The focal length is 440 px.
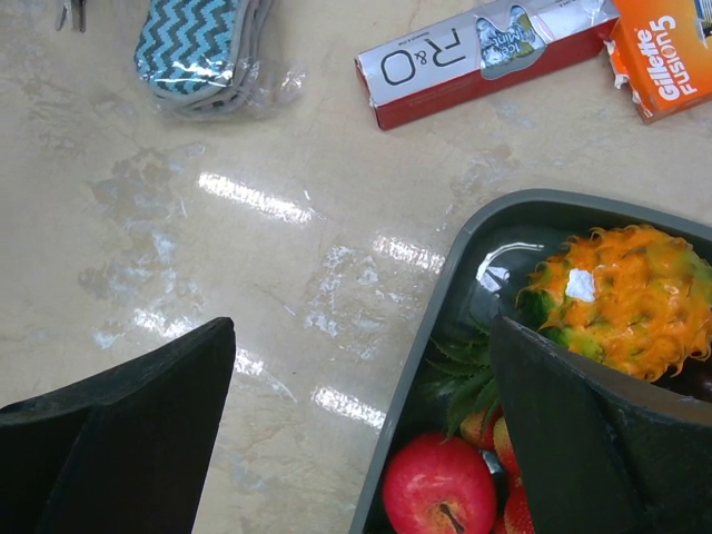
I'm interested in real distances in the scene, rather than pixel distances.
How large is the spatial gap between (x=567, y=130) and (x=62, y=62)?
1.526 ft

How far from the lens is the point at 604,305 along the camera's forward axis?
9.78 inches

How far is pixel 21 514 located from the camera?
0.061 metres

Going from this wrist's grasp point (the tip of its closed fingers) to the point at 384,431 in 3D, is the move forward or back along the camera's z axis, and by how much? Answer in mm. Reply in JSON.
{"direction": "forward", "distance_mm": 144}

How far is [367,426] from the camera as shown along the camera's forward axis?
35.6 cm

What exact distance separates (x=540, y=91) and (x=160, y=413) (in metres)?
0.366

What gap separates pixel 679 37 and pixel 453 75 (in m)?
0.171

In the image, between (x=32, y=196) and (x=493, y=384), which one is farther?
(x=32, y=196)

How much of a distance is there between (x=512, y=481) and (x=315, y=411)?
0.160 metres

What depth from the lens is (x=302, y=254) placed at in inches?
14.63

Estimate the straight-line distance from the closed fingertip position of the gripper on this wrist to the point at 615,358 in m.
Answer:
0.177

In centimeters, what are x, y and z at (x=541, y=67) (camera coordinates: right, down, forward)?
(13.8, -16.1, 33.8)

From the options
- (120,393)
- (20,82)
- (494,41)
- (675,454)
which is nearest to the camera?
(675,454)

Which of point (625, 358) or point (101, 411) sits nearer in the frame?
point (101, 411)

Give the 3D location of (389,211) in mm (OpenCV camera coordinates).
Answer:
(21, -51, 364)

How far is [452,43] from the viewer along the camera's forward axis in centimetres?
32.1

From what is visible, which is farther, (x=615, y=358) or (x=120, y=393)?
(x=615, y=358)

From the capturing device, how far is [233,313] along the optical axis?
37.7cm

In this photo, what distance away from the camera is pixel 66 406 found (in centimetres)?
7.4

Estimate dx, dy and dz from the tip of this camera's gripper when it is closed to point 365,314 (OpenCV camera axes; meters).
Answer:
(0.002, 0.015, 0.212)

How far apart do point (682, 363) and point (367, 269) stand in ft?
0.736

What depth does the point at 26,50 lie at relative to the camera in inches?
16.52

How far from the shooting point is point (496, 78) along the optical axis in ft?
1.101

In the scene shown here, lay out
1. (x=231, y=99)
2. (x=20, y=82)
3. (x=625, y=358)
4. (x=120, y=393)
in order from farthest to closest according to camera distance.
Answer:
(x=20, y=82)
(x=231, y=99)
(x=625, y=358)
(x=120, y=393)

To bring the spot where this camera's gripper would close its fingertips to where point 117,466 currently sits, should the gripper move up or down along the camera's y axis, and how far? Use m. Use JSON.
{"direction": "down", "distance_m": 0.018}

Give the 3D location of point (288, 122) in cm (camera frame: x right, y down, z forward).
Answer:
(-6.6, -13.1, 38.0)

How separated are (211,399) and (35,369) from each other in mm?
379
